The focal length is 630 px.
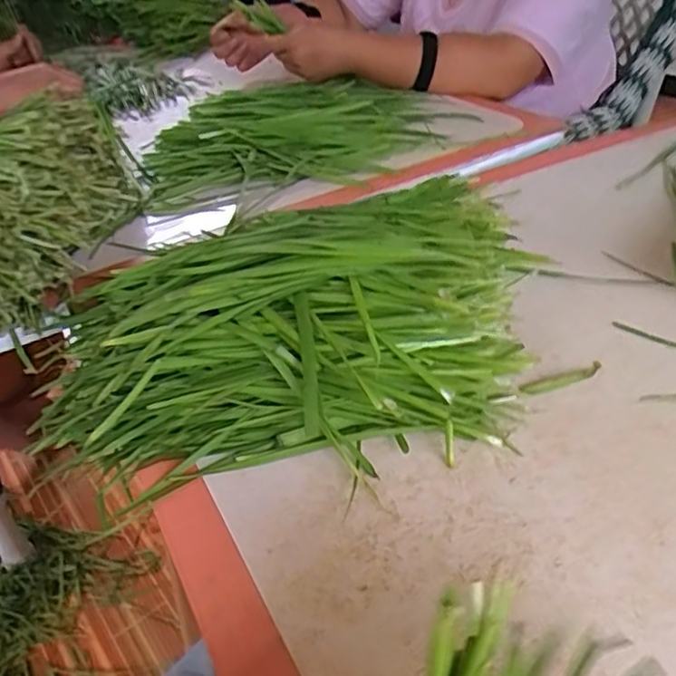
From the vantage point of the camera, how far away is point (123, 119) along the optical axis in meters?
0.862

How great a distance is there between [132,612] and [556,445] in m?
0.952

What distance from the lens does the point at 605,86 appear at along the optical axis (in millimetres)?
1113

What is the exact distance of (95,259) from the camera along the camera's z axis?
603mm

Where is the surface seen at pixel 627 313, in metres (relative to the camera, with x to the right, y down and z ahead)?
(0.221, -0.018, 0.483)

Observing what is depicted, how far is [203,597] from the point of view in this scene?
0.331m

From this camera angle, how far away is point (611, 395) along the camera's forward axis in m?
0.419

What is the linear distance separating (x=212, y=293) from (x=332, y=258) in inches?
3.22

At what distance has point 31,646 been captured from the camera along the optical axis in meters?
1.070

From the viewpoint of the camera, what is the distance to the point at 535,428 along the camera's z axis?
400mm

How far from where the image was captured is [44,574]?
3.803 feet

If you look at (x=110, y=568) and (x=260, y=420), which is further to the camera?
(x=110, y=568)

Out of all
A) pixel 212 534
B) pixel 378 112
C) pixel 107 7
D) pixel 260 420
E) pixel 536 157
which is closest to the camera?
pixel 212 534

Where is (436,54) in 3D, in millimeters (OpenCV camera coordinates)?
(134, -385, 859)

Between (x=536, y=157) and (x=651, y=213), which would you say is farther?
(x=536, y=157)

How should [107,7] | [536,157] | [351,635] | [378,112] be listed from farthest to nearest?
[107,7], [378,112], [536,157], [351,635]

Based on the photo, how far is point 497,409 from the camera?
0.404m

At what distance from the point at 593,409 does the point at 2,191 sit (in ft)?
1.437

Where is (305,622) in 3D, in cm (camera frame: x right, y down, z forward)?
(-1.6, 14.2, 31.4)

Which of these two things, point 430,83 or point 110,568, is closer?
point 430,83

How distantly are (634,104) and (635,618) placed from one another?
3.268ft

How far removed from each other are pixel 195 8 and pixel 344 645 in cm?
103.7

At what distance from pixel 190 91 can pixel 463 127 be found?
433mm
